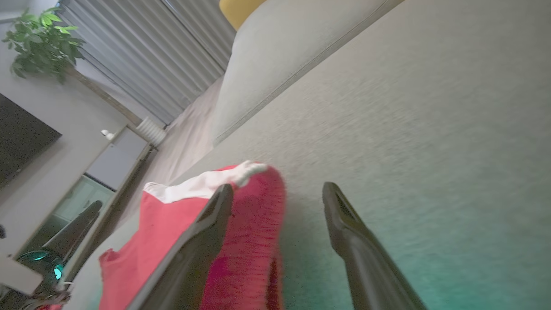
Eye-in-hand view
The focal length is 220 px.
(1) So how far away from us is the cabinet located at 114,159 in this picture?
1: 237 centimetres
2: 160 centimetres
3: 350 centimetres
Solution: 1
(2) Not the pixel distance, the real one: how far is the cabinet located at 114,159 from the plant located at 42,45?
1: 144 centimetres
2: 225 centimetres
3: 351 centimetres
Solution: 1
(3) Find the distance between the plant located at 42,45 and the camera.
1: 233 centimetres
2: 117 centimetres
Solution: 1
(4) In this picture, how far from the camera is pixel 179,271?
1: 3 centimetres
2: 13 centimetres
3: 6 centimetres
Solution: 3
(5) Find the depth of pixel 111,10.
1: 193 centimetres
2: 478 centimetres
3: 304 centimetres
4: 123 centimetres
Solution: 3
